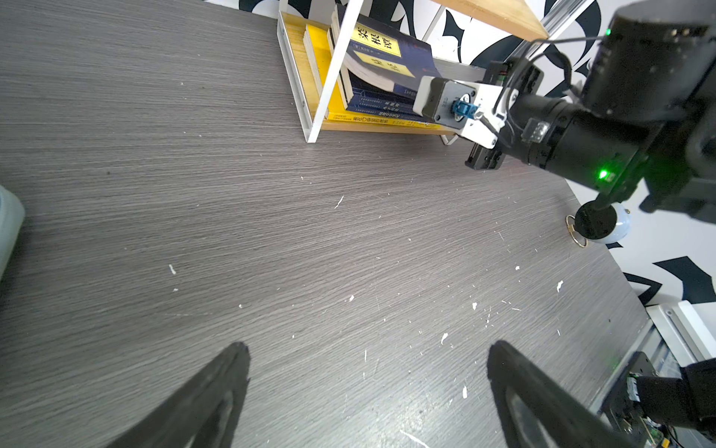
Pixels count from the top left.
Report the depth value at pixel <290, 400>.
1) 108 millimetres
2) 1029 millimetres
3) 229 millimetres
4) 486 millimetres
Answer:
3)
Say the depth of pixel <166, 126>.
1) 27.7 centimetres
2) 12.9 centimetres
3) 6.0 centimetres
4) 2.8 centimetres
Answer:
1)
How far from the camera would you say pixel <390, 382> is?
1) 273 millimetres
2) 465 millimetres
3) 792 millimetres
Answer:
1)
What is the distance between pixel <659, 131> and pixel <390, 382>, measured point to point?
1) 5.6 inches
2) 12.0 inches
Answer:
2)
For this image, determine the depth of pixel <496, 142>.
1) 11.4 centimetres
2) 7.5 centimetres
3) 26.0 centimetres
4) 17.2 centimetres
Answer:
3)
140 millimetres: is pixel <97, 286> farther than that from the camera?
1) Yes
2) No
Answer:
1)
